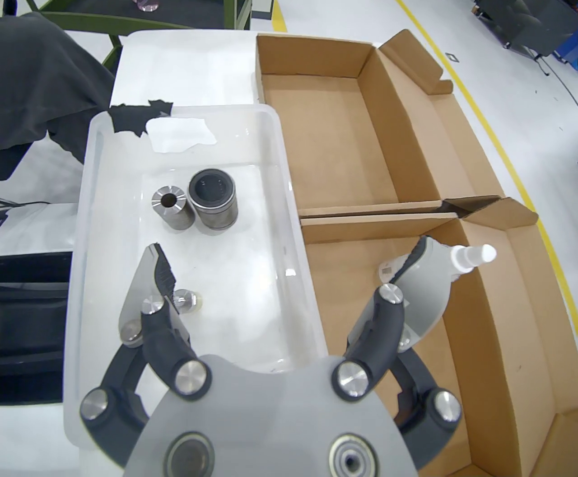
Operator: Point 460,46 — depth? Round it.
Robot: 188 cm
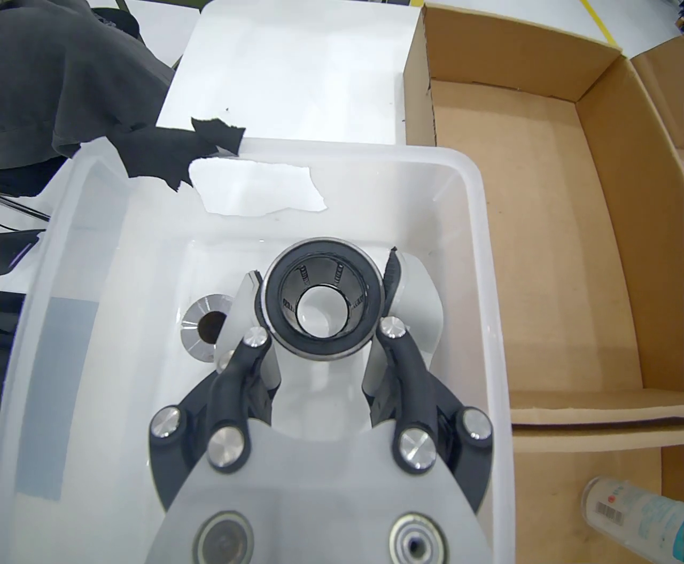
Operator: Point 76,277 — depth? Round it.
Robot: 12 cm
